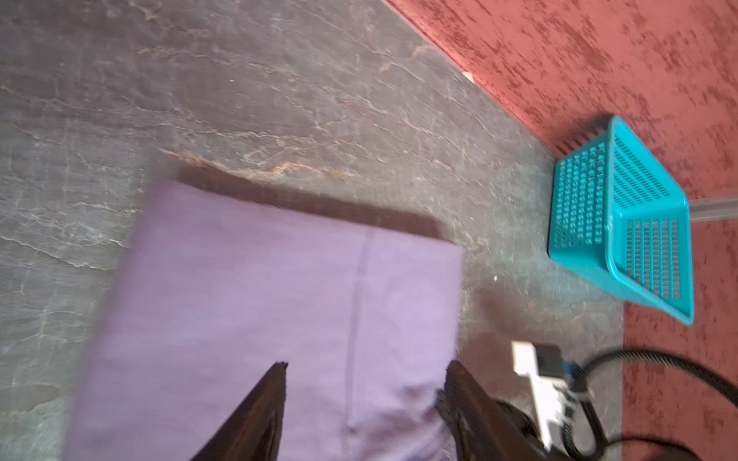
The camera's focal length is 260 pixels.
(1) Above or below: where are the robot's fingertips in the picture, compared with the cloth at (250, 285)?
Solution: below
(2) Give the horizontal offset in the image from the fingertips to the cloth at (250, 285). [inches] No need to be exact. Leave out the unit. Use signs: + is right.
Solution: -4
